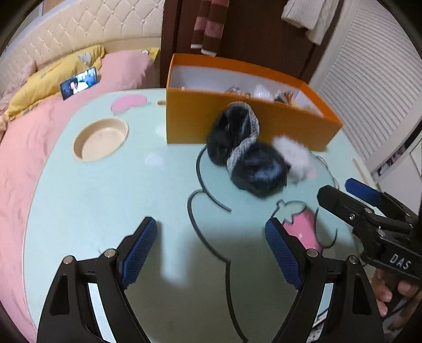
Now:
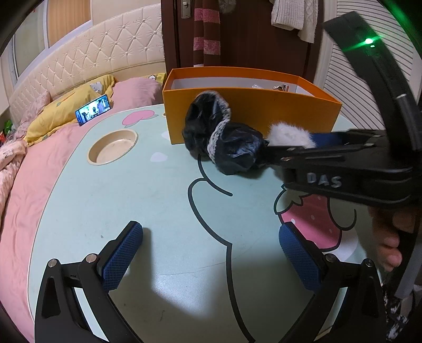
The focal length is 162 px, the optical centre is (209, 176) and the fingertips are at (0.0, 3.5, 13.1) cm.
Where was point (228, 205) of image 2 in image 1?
[227, 222]
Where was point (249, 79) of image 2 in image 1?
[253, 77]
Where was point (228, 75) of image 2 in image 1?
[234, 71]
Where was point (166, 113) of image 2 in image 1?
[167, 112]
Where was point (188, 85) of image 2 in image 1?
[188, 75]
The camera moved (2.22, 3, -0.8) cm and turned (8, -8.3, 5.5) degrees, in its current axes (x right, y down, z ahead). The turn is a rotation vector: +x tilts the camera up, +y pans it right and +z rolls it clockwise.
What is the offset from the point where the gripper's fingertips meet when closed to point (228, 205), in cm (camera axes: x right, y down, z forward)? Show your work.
Match in image 1: (227, 222)
Lens distortion: small
With the camera's turn undone = (227, 222) rotated by (-8, 8.3, -5.5) degrees = (259, 246)
Shift in y = 246 − 205 = 41 px
Pixels from centre = 246 − 176 = 70 px
Depth = (focal length × move down − pixels from centre × move ahead) / shift = (162 × 3 − 70 × (-0.8)) / 41 = (486 − (-56)) / 41 = 542 / 41 = 13.2 cm
Right of the camera = (x − centre x) × depth / focal length = (228 − 209) × 13.2 / 162 = 1.5 cm
Down from the camera = (y − centre y) × depth / focal length = (205 − 176) × 13.2 / 162 = 2.4 cm
Offset = (right, down, depth) − fingertips = (1.5, 2.4, 13.2) − (0.0, 3.5, 13.1) = (1.5, -1.1, 0.1) cm
Between the fingers? maybe
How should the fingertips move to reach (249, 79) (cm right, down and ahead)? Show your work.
Match in image 1: (253, 77)
Lens distortion: too large to triangulate
Estimated depth ≈ 24.4 cm
Right of the camera ≈ 7.1 cm
Down from the camera ≈ -17.2 cm
Offset = (right, down, depth) − fingertips = (7.1, -17.2, 24.4) − (0.0, 3.5, 13.1) = (7.1, -20.7, 11.3) cm
Between the fingers? no
